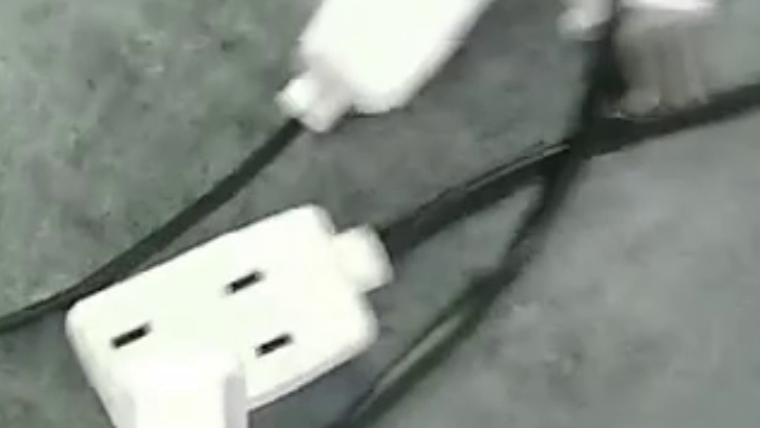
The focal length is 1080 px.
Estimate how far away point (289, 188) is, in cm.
20.5
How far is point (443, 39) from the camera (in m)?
0.177
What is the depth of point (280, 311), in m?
0.189
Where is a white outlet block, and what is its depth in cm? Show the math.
Position in the image: (270, 294)
Edge pixels: (97, 387), (383, 255)
Size in pixels = √((383 - 97)² + (387 - 255)²) = 315 px
True size ≈ 5.7 cm
Distance from the camera = focal length × true size / size in pixels = 1080 × 5.7 / 315 = 19.5 cm
